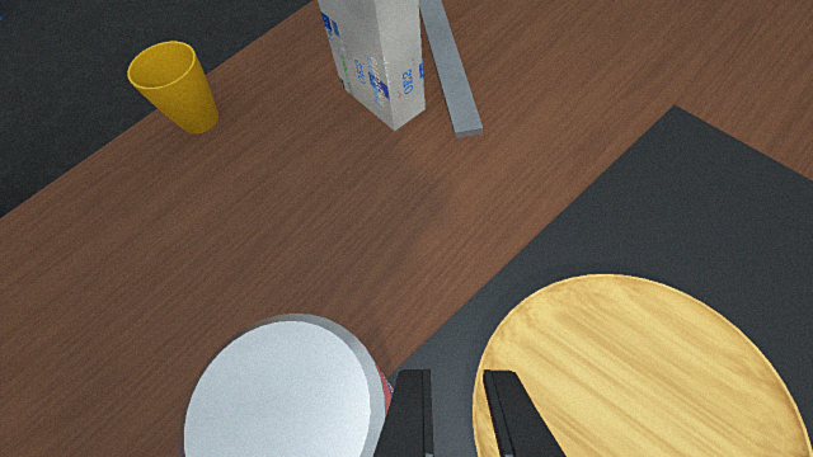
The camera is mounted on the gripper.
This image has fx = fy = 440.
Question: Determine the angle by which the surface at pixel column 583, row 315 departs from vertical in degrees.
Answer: 88°.

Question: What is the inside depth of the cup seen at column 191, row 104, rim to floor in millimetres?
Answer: 52 mm.

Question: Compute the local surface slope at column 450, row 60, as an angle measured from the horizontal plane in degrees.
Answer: 0°.

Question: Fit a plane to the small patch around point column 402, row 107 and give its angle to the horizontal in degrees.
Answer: 90°.

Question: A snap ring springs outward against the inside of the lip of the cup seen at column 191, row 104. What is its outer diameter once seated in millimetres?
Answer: 46 mm.

